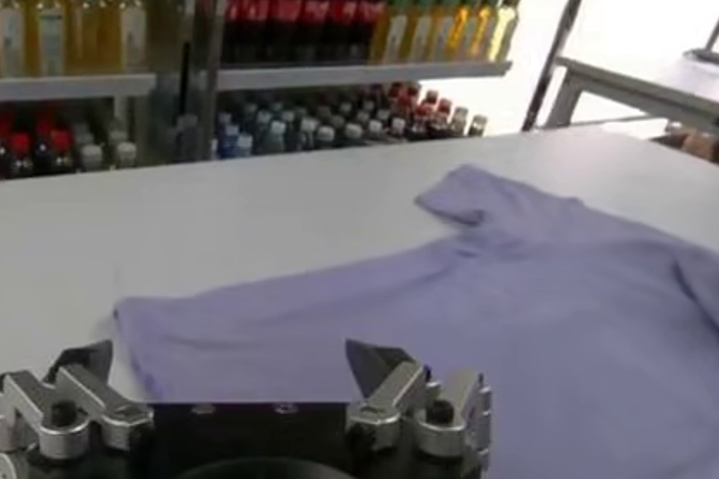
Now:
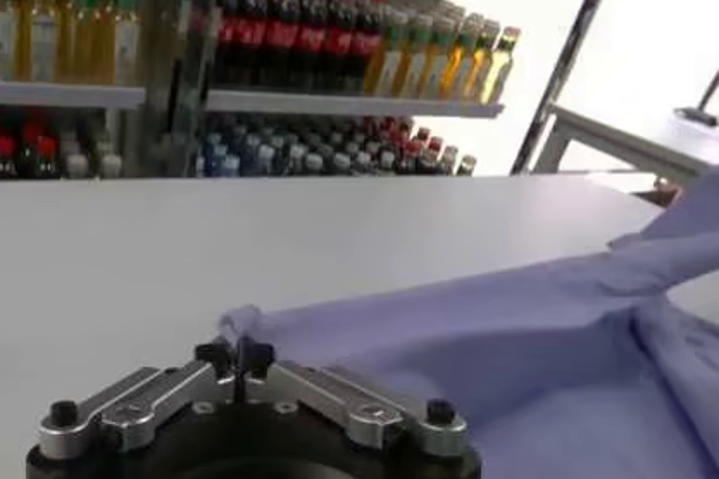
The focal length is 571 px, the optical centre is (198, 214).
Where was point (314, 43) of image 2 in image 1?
[319, 15]
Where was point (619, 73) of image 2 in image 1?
[624, 19]
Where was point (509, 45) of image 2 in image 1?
[514, 1]
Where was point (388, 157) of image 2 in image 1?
[399, 123]
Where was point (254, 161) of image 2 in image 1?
[266, 137]
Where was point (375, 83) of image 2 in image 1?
[381, 50]
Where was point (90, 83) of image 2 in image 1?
[98, 73]
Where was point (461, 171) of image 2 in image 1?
[472, 132]
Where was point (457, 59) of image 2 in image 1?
[463, 19]
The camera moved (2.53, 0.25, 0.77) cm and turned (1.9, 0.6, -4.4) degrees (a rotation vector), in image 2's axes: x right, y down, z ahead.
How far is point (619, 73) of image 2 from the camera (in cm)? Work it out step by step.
Same point in image 1: (624, 19)
Lens distortion: small
Without the rotation = (624, 19) rotated by (-1.9, -0.6, 4.4) degrees = (623, 74)
Parallax in x = 623 - 619 = 4 px, too small to triangulate
Estimated depth ≈ 255.0 cm
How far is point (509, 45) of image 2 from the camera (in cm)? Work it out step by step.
Same point in image 1: (514, 1)
Lens distortion: small
Without the rotation = (514, 1) rotated by (-1.9, -0.6, 4.4) degrees = (517, 48)
Parallax in x = 517 - 509 = 8 px, too small to triangulate
Estimated depth ≈ 138.8 cm
